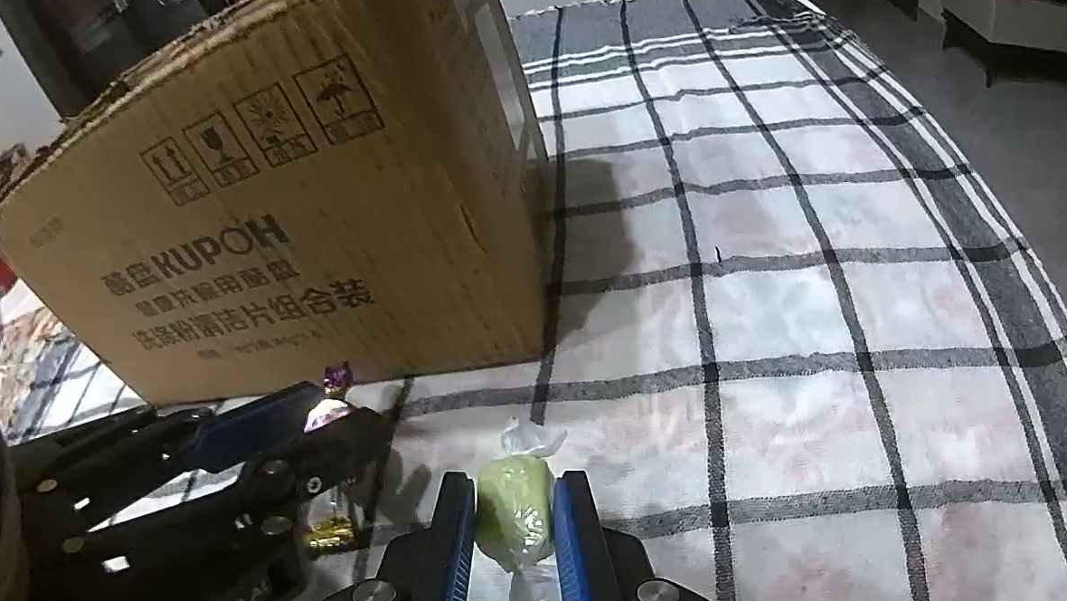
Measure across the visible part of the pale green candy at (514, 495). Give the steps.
Physical size ≈ 2.7 cm
Edge pixels: (514, 455), (514, 570)
Apparent size = 570 - 455 = 115 px
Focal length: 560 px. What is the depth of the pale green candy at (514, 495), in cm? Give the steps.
Depth = focal length × physical size / apparent size = 560 × 2.7 / 115 = 13.1 cm
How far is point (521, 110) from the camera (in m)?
0.235
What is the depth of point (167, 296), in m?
0.194
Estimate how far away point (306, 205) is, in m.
0.158
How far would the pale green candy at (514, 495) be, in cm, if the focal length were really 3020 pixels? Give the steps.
Depth = focal length × physical size / apparent size = 3020 × 2.7 / 115 = 70.9 cm
